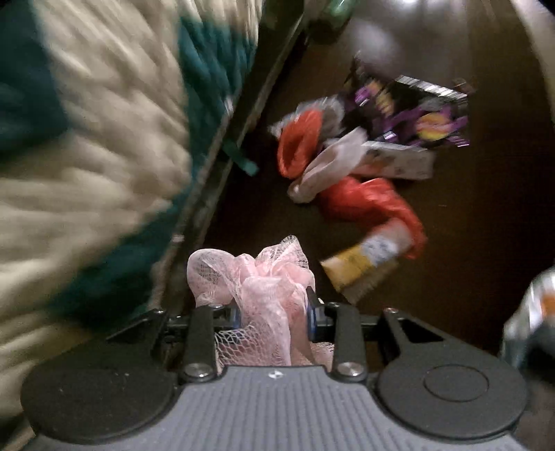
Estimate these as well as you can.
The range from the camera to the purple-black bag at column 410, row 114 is 33.5 centimetres.
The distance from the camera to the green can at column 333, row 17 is 36.0 centimetres.
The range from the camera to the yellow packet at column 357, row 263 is 31.3 centimetres.
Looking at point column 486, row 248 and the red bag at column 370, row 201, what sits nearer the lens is the red bag at column 370, row 201.
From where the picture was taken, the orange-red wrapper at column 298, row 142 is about 31.7 centimetres away.
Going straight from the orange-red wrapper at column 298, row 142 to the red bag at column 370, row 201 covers 11.7 centimetres.
